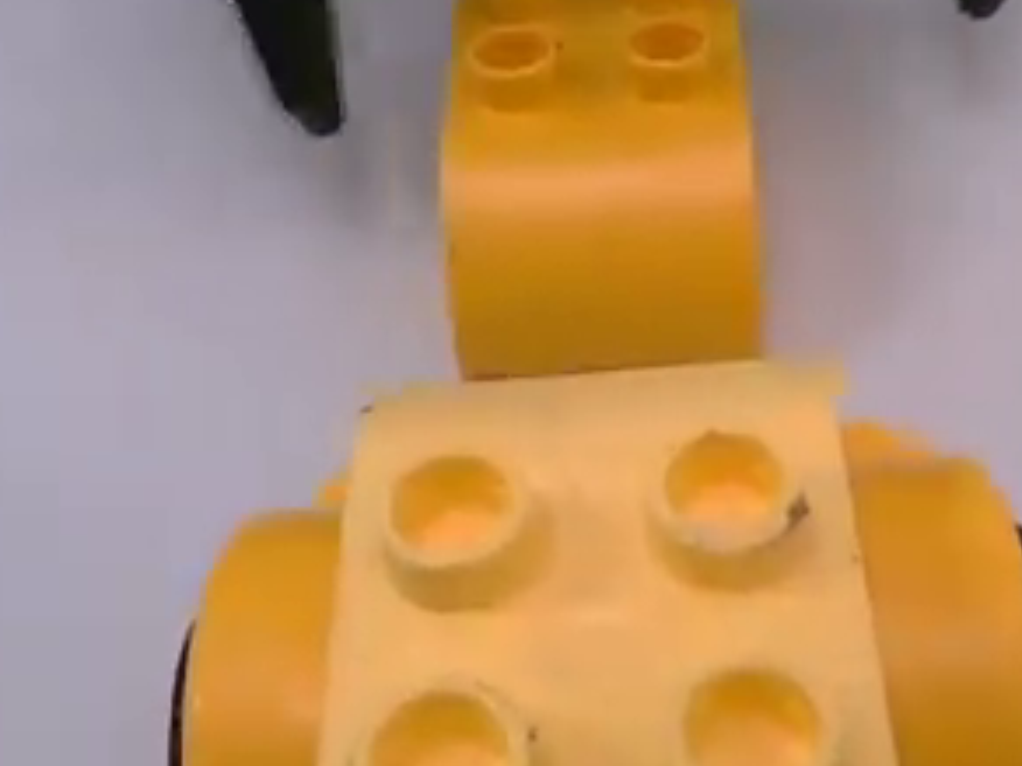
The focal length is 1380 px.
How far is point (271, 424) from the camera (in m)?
0.14
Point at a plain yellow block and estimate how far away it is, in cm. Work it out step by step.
Location: (600, 225)
Opposite edges: (443, 167), (750, 145)
Span in the image = sqrt((750 - 443)**2 + (167 - 145)**2) = 308 px
True span ~ 3.0 cm
Depth = focal length * true span / span in the image = 1380 * 3.0 / 308 = 13.4 cm
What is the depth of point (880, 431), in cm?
10.1
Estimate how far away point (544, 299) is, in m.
0.14
